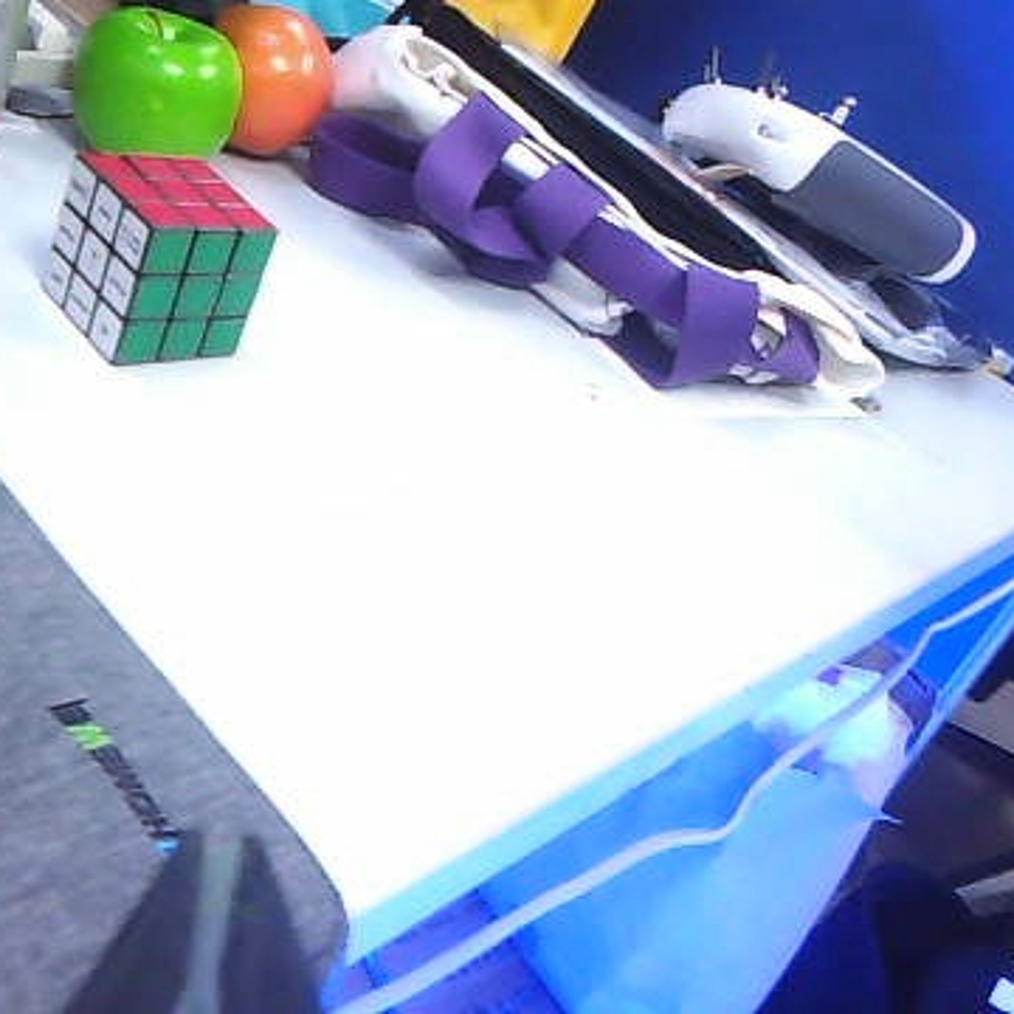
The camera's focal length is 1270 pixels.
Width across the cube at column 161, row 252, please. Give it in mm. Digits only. 79
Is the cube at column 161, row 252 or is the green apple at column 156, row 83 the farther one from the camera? green apple
